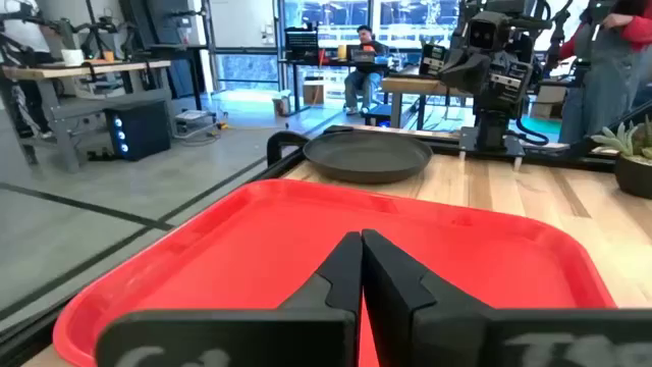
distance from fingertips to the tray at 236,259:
30 cm
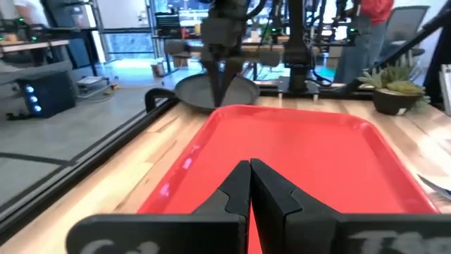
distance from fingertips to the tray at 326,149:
37 cm
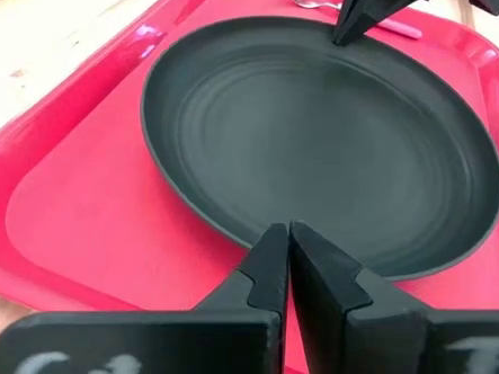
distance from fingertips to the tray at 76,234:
15 cm
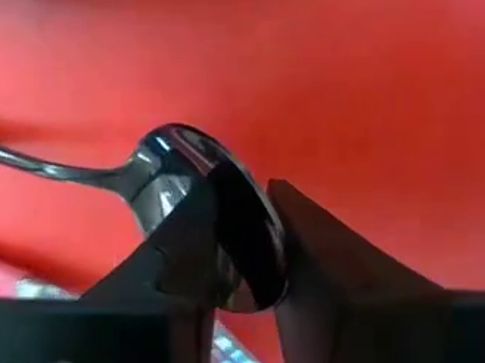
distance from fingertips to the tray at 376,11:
6 cm
